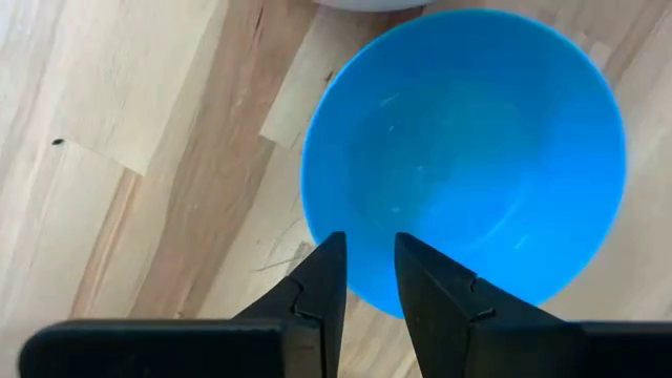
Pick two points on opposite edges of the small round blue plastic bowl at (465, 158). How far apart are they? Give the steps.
True size ≈ 12.5 cm
Edges: (301, 175), (625, 145)
Apparent size = √((625 − 301)² + (175 − 145)²) = 325 px
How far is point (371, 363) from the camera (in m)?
0.201
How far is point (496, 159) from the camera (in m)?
0.165
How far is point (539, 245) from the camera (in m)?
0.152
